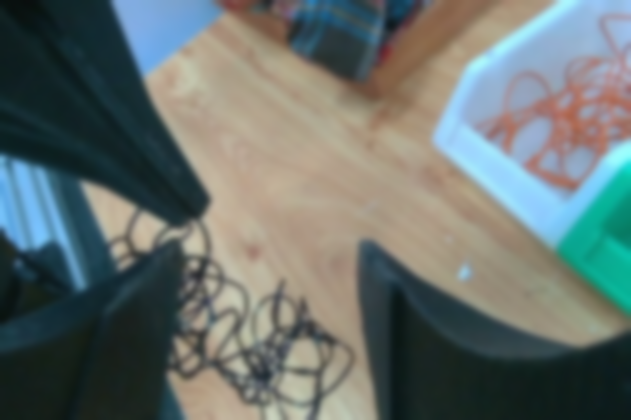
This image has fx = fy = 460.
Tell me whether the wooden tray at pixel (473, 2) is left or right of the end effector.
For the wooden tray at pixel (473, 2), it's right.

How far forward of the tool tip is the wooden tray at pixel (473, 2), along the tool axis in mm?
I'd say 340 millimeters.

